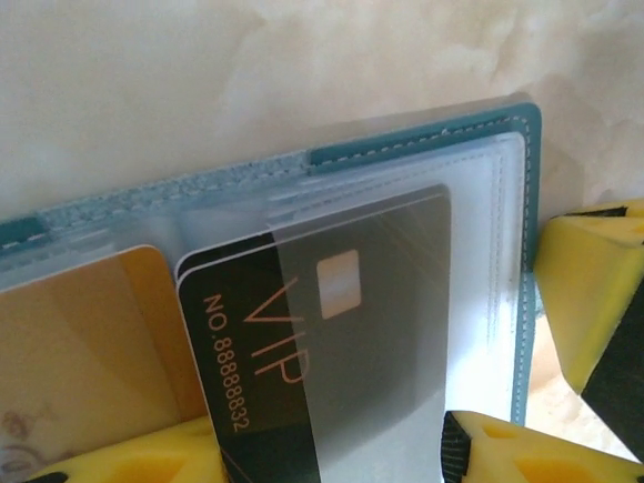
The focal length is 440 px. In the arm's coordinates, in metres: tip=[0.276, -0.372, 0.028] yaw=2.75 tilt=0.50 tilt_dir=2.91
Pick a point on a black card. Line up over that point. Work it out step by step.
Black card: at (333, 333)
Where the gripper would land: (351, 429)
Gap right in the picture ~ -0.005 m
Gap up in the picture ~ 0.025 m
Picture right, in the arm's axes = (cos(yaw), sin(yaw)) = (cos(2.75), sin(2.75)) = (-0.924, 0.382)
Picture up, in the arm's axes = (-sin(yaw), cos(yaw)) = (-0.382, -0.924)
Move = gap right * picture right + gap up * picture up = -0.005 * (-0.924, 0.382) + 0.025 * (-0.382, -0.924) = (-0.005, -0.025) m
Goal = tip + move = (0.276, -0.372) + (-0.005, -0.025) = (0.271, -0.397) m
Length of the move = sqrt((-0.005)**2 + (-0.025)**2) = 0.025 m
Lined up before moving (within 0.02 m)? 0.025 >= 0.02, so no
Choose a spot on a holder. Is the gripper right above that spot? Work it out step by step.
Holder: at (422, 133)
Where the gripper would land: (351, 429)
Gap right in the picture ~ 0.021 m
Gap up in the picture ~ 0.059 m
Picture right, in the arm's axes = (cos(yaw), sin(yaw)) = (cos(2.75), sin(2.75)) = (-0.924, 0.382)
Picture up, in the arm's axes = (-sin(yaw), cos(yaw)) = (-0.382, -0.924)
Move = gap right * picture right + gap up * picture up = 0.021 * (-0.924, 0.382) + 0.059 * (-0.382, -0.924) = (-0.042, -0.046) m
Goal = tip + move = (0.276, -0.372) + (-0.042, -0.046) = (0.234, -0.418) m
Length of the move = sqrt((-0.042)**2 + (-0.046)**2) = 0.062 m
Lined up (within 0.02 m)? 0.062 >= 0.02, so no
